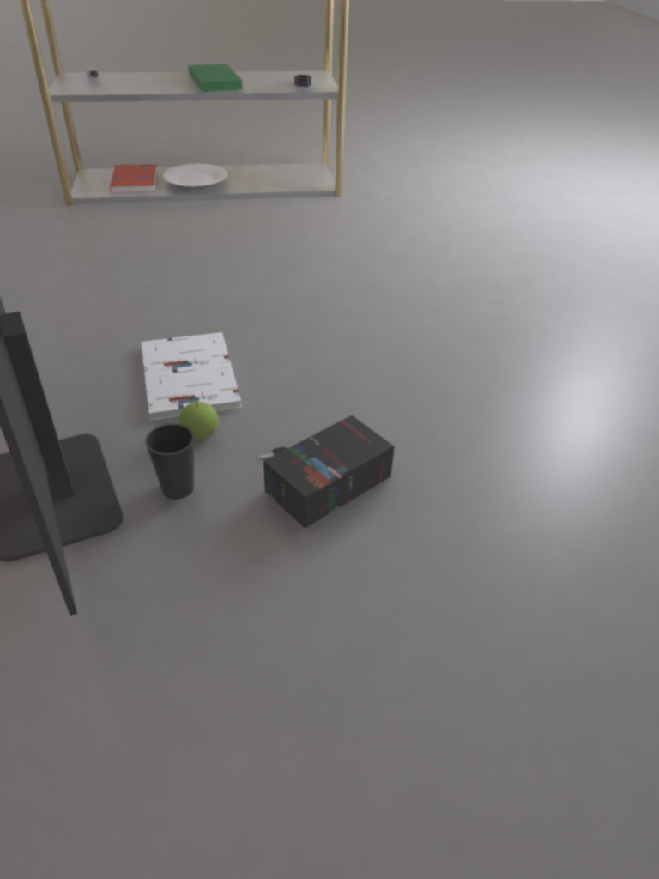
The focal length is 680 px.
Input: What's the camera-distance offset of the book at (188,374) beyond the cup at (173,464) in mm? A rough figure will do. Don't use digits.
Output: Two hundred sixty-five millimetres
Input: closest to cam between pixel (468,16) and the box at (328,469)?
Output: The box at (328,469)
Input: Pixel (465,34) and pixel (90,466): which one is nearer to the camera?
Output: Pixel (90,466)
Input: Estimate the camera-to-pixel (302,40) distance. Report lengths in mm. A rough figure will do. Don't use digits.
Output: Three thousand four hundred ninety-six millimetres
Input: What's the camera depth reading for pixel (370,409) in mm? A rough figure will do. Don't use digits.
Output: One thousand one hundred sixty-eight millimetres
